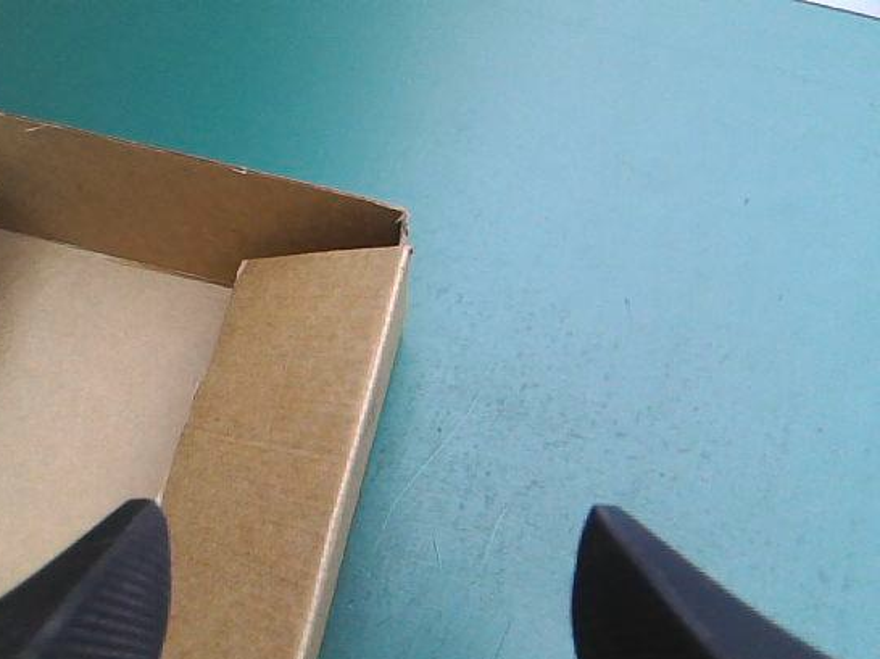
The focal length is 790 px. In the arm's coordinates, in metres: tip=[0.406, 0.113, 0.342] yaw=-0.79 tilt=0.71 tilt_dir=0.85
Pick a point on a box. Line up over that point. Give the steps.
Box: pixel (132, 274)
Going straight down, the gripper lands at: (391, 613)
Error right in the picture ≈ -0.139 m
Error up in the picture ≈ 0.168 m
Picture right, in the arm's axes = (cos(yaw), sin(yaw)) = (cos(-0.79), sin(-0.79)) = (0.704, -0.710)
Picture up, in the arm's axes = (-sin(yaw), cos(yaw)) = (0.710, 0.704)
Move = error right × picture right + error up × picture up = -0.139 × (0.704, -0.710) + 0.168 × (0.710, 0.704) = (0.021, 0.217) m
New position = tip + move = (0.406, 0.113) + (0.021, 0.217) = (0.427, 0.330) m
Length of the move = √(0.021² + 0.217²) = 0.218 m
Lined up before moving (within 0.02 m)? 0.218 ≥ 0.02, so no
